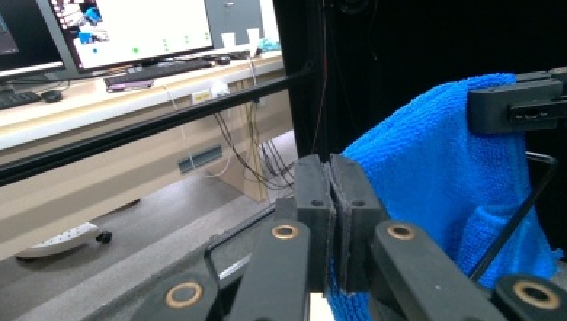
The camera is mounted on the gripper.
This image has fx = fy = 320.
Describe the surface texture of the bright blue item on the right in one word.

fuzzy

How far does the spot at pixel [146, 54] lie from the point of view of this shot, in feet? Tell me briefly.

Maybe 4.8 feet.

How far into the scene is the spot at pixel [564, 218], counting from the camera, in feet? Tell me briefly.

Estimated at 3.4 feet.

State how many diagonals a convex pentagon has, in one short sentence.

A convex pentagon has five diagonals.

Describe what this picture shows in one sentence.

A robot gripper's dark jaws are in the foreground beside a blue towel held up by another dark gripper-like part, with a desk holding monitors and keyboards in the background.

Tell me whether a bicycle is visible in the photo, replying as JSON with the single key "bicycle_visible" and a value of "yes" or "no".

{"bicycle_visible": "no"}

